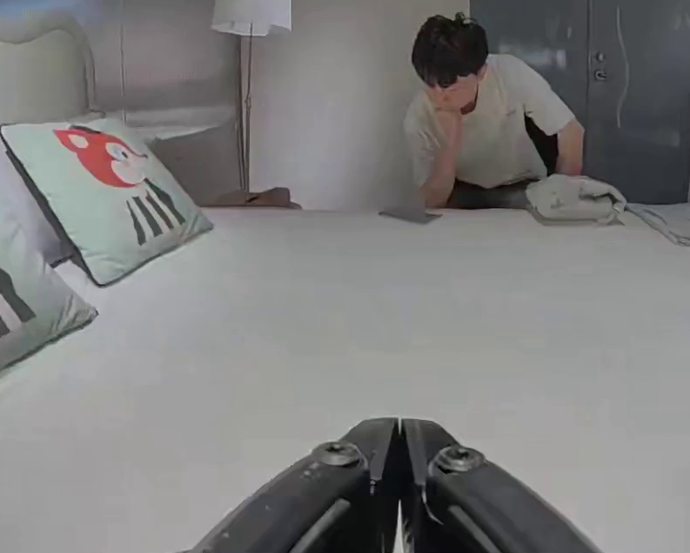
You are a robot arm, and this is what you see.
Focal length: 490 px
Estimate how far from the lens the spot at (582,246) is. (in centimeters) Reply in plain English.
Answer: Seen from the camera, the spot at (582,246) lies at a depth of 96.3cm.
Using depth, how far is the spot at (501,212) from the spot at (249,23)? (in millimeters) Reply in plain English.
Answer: The distance separating the spot at (501,212) and the spot at (249,23) is roughly 1464mm.
